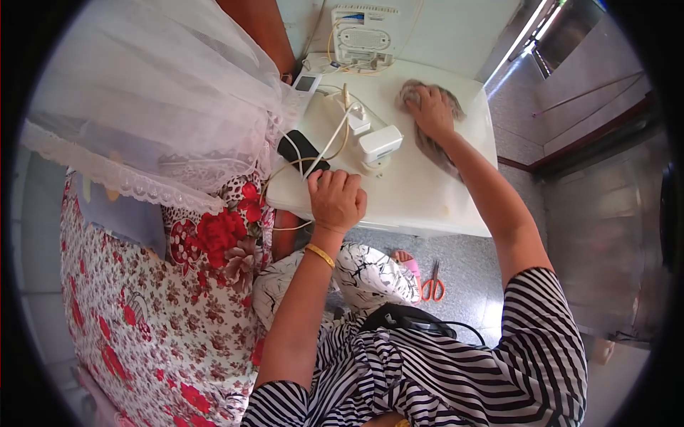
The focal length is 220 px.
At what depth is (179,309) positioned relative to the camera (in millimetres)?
367

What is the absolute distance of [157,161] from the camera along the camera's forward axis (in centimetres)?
35.2

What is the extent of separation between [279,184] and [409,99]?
300 millimetres

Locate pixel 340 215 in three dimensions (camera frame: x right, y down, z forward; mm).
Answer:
(-6, -3, 344)

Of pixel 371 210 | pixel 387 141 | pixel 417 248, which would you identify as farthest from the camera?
pixel 417 248

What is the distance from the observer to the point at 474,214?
1.181 ft

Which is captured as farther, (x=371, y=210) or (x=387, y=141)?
(x=371, y=210)

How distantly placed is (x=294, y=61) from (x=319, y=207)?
39.3 centimetres

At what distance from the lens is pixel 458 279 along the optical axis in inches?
32.26

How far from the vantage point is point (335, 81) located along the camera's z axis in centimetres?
40.0

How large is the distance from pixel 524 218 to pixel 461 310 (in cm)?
75.8

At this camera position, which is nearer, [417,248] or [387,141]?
[387,141]

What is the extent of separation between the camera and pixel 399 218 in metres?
0.366

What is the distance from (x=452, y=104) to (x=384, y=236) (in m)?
0.567

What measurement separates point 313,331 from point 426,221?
0.845ft

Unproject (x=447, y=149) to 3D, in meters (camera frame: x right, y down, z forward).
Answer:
(0.181, -0.118, 0.338)

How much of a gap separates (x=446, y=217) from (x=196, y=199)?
1.334ft

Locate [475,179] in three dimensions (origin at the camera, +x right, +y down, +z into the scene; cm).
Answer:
(20.3, -5.9, 29.0)

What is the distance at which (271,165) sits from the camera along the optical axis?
1.223 ft

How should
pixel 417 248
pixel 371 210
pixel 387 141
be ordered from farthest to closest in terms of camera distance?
pixel 417 248, pixel 371 210, pixel 387 141

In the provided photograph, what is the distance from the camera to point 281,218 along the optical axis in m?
0.585

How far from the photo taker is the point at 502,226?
0.248 m
